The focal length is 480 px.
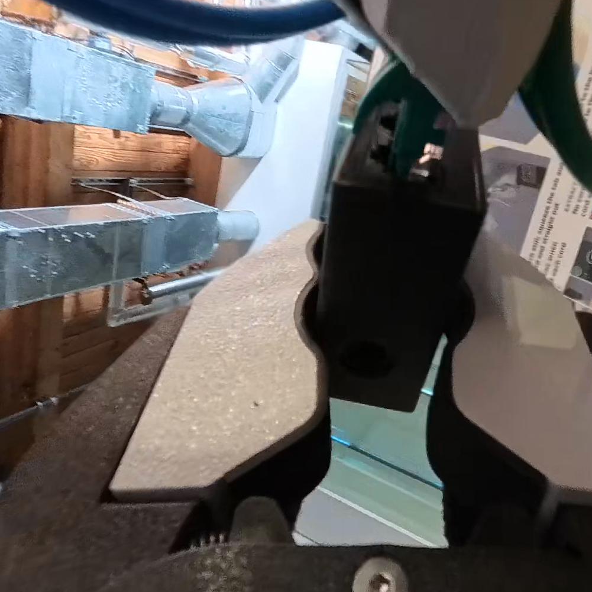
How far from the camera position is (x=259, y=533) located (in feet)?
0.201

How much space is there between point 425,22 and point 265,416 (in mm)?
58

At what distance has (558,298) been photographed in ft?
0.289

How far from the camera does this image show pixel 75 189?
9.560 ft

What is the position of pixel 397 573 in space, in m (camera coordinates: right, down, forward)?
(0.012, 0.030, 0.053)

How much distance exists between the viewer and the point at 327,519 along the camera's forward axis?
11.227 ft

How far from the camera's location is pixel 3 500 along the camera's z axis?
72 millimetres

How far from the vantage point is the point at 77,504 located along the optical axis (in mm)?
69

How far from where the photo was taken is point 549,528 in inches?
2.39

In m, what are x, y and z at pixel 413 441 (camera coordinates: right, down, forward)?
(1.271, 1.467, 4.855)

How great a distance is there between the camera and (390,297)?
0.273ft

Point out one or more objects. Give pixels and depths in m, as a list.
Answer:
- black switch (398, 257): 0.077 m

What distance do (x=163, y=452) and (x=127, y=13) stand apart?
0.241 feet
